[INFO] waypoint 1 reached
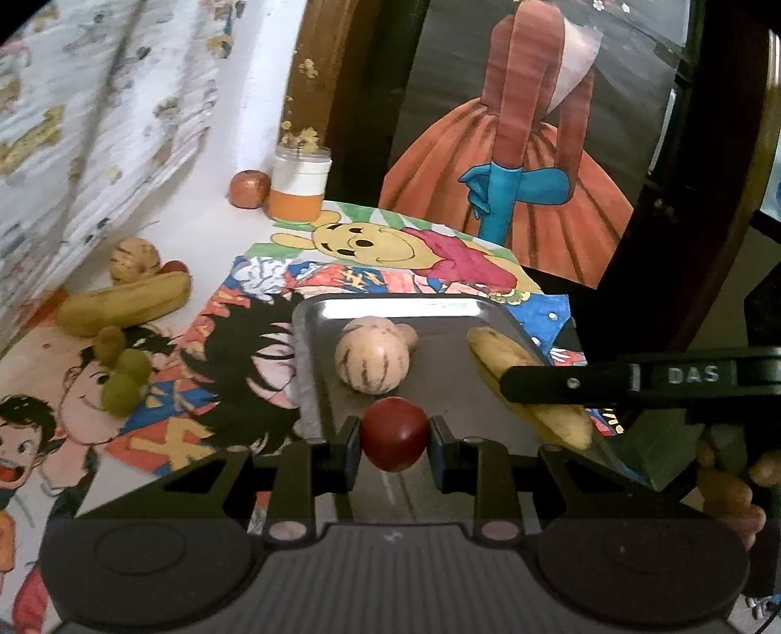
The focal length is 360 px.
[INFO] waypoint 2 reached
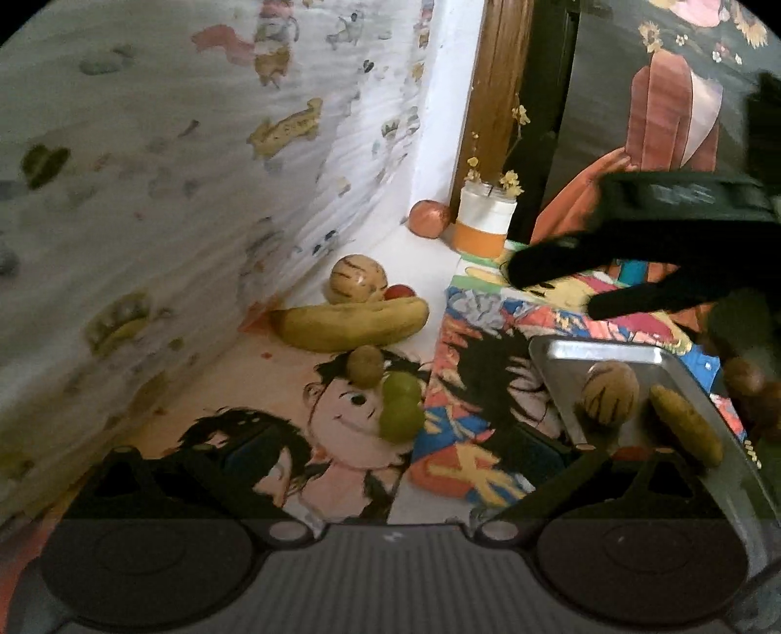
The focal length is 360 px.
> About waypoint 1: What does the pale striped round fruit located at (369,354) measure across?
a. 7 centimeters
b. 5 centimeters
b
